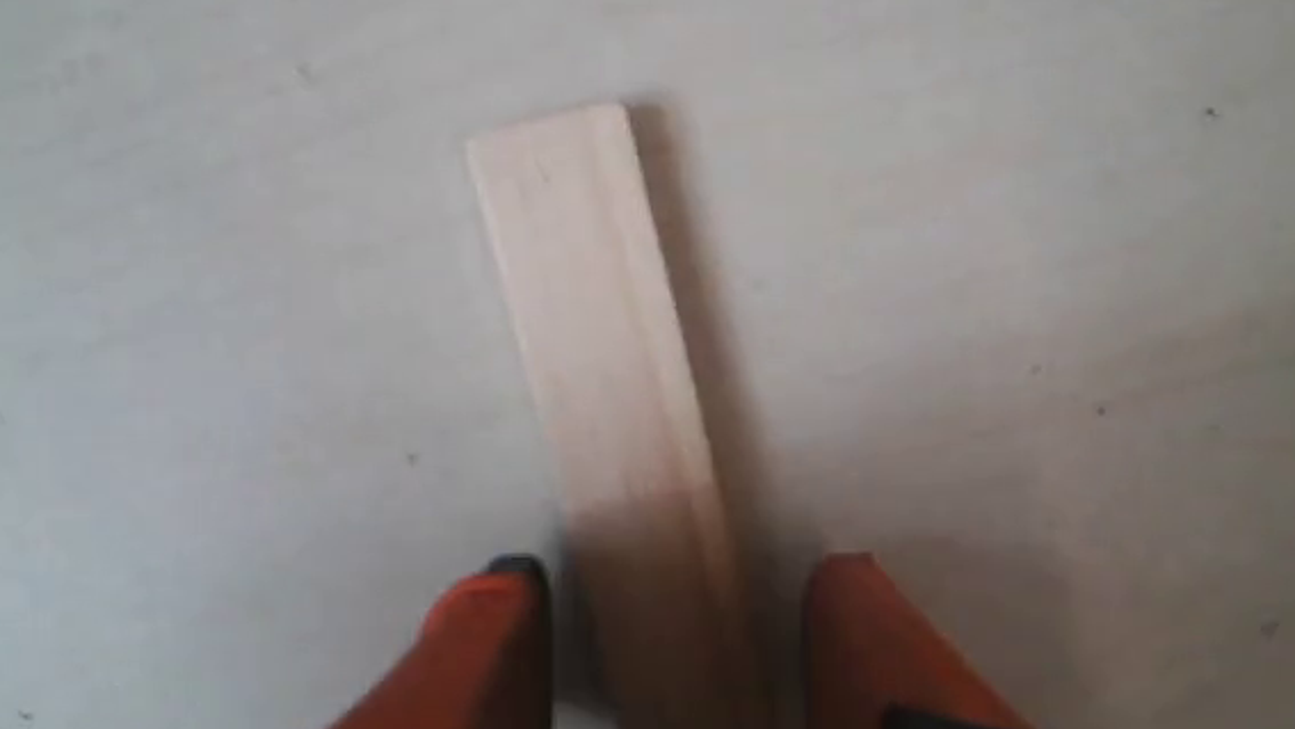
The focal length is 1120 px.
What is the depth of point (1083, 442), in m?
0.13
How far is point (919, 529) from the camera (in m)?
0.13
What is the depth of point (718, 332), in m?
0.13
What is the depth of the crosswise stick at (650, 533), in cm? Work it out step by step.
Physical size ≈ 1.8 cm
Edge pixels: (571, 554), (724, 515)
Size in the image = √((724 - 571)² + (554 - 515)²) = 158 px
Depth = focal length · physical size / size in the image = 1120 · 1.8 / 158 = 12.8 cm
